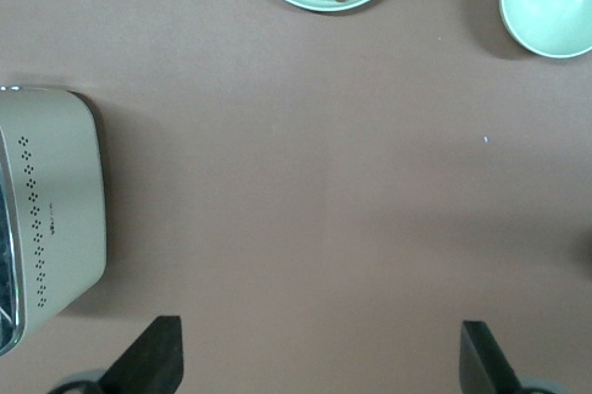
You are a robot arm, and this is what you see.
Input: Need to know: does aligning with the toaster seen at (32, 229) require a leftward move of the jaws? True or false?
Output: true
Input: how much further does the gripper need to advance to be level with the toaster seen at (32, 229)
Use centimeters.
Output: 27.6 cm
